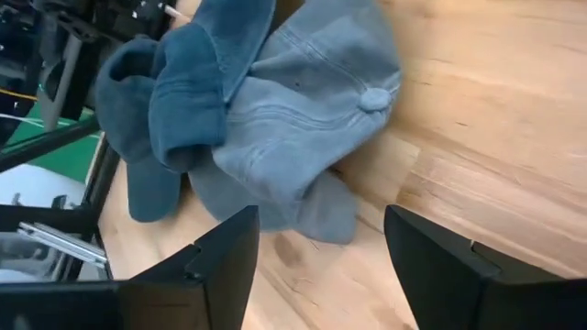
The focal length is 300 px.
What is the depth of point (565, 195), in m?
0.13
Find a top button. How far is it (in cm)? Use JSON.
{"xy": [376, 97], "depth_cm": 15.9}
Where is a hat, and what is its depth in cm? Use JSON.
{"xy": [125, 83], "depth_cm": 26.3}
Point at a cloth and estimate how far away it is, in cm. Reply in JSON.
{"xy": [310, 108], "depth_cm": 18.5}
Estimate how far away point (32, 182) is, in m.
2.52
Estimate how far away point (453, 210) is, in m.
0.15
